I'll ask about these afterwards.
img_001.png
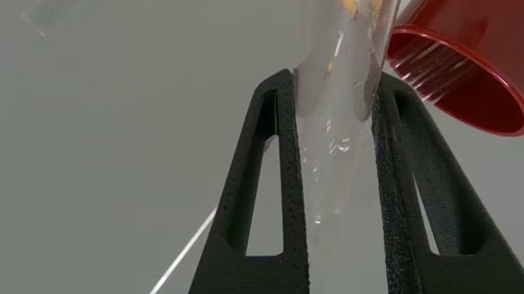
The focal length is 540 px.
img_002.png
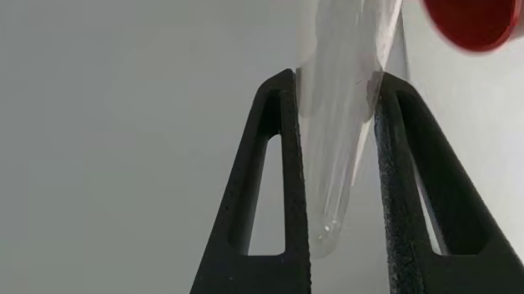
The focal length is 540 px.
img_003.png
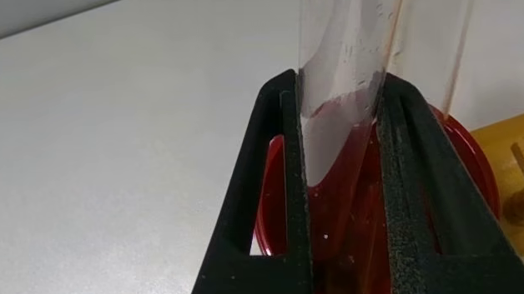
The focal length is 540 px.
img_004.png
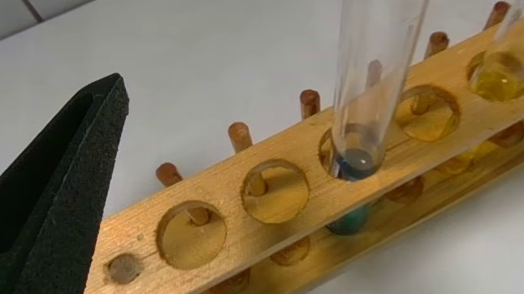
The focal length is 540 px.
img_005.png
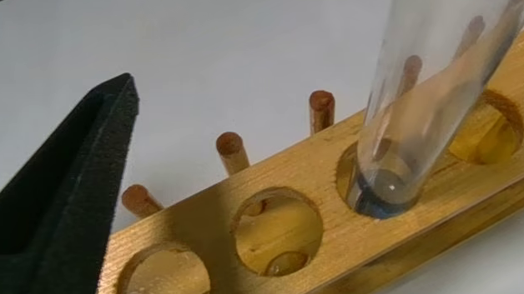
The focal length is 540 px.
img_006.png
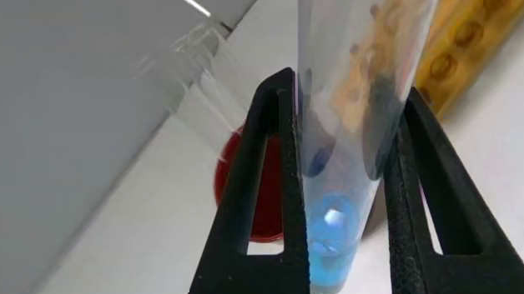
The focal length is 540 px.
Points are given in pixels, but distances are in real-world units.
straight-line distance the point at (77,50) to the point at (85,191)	152 millimetres
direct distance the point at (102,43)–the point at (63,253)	236 millimetres
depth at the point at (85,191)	524 millimetres
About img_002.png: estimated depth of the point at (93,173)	461 millimetres
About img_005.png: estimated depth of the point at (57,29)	277 millimetres
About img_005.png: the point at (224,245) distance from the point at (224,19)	163 millimetres
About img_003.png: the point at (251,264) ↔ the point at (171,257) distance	205 millimetres
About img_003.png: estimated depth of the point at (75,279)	285 millimetres
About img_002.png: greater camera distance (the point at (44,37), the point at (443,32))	the point at (44,37)
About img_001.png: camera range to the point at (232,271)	81 millimetres
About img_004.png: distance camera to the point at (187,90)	304 millimetres
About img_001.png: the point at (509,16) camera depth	216 millimetres
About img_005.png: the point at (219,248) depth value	131 millimetres
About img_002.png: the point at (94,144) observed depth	453 millimetres
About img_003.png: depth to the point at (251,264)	83 millimetres
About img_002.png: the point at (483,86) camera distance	433 millimetres
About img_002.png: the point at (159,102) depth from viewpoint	459 millimetres
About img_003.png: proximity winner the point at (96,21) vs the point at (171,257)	the point at (171,257)
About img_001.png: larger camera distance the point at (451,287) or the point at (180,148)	the point at (180,148)
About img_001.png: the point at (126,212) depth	443 millimetres
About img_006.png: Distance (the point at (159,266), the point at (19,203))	136 millimetres
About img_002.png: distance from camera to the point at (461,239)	88 millimetres
